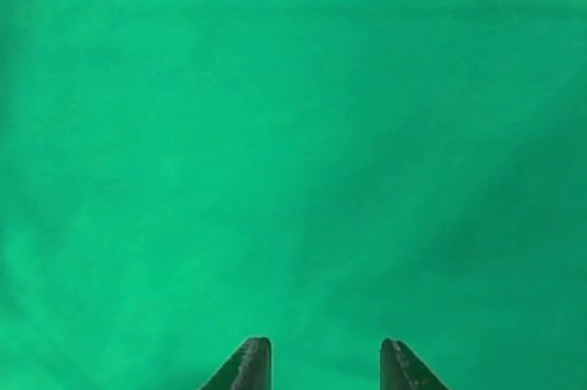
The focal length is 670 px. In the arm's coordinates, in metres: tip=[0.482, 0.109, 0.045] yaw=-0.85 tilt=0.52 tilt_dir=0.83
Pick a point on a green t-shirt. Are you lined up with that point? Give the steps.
Green t-shirt: pixel (129, 114)
Going straight down, the gripper lands at: (328, 317)
Error right in the picture ≈ -0.049 m
Error up in the picture ≈ 0.049 m
Picture right, in the arm's axes = (cos(yaw), sin(yaw)) = (cos(-0.85), sin(-0.85)) = (0.660, -0.751)
Picture up, in the arm's axes = (-sin(yaw), cos(yaw)) = (0.751, 0.660)
Move = error right × picture right + error up × picture up = -0.049 × (0.660, -0.751) + 0.049 × (0.751, 0.660) = (0.004, 0.069) m
Target = tip + move = (0.482, 0.109) + (0.004, 0.069) = (0.486, 0.178) m
Distance to move = √(0.004² + 0.069²) = 0.069 m
Lined up (within 0.02 m)? 0.069 ≥ 0.02, so no
